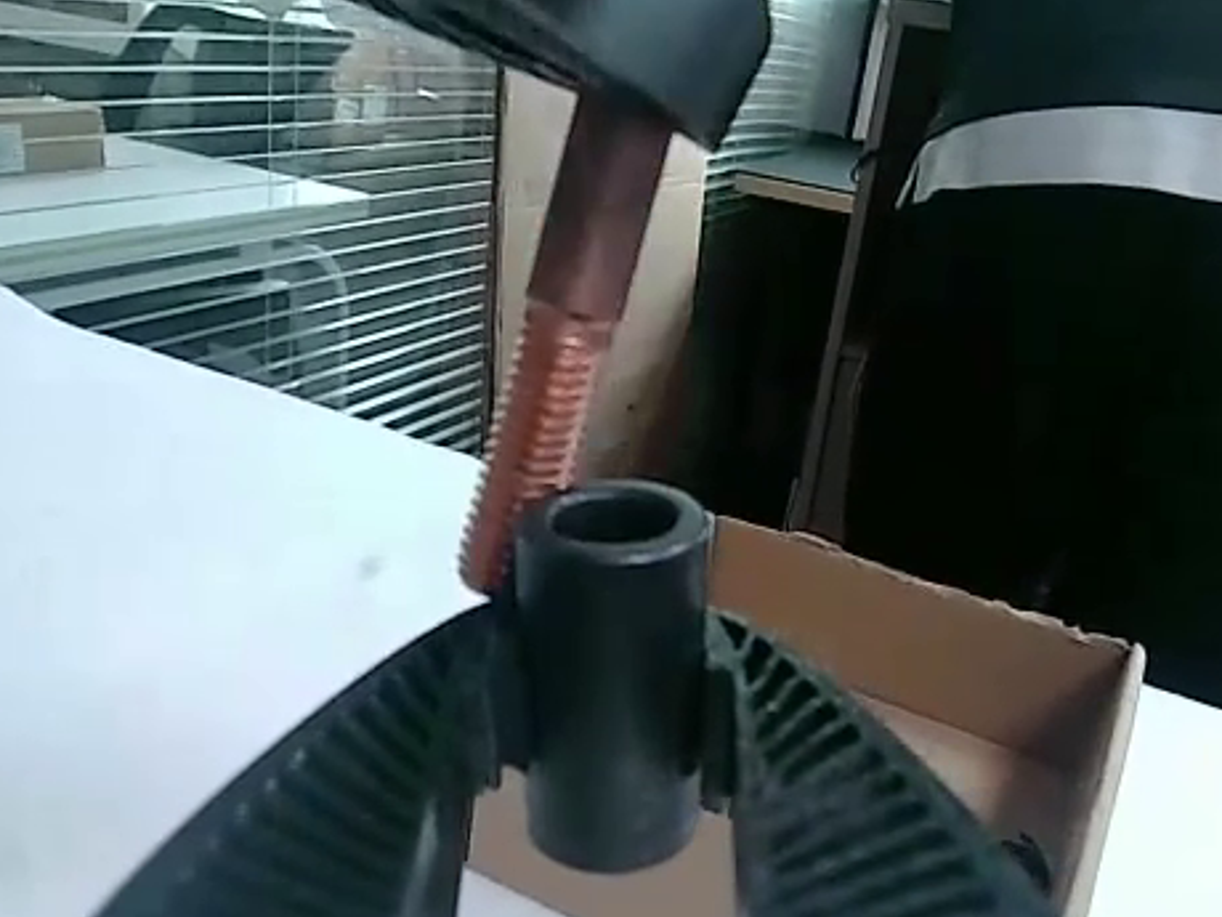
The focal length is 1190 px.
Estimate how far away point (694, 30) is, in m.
0.10
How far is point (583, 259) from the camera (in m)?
0.12
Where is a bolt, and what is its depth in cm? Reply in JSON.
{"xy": [556, 352], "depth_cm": 13.0}
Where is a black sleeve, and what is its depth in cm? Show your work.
Pixel: (609, 671)
Opposite edges: (601, 873), (616, 483)
Span in the image = sqrt((616 - 601)**2 + (873 - 483)**2) = 390 px
Real span ~ 4.6 cm
Distance from the camera = focal length * real span / span in the image = 1190 * 4.6 / 390 = 14.0 cm
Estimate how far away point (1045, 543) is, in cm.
91.1
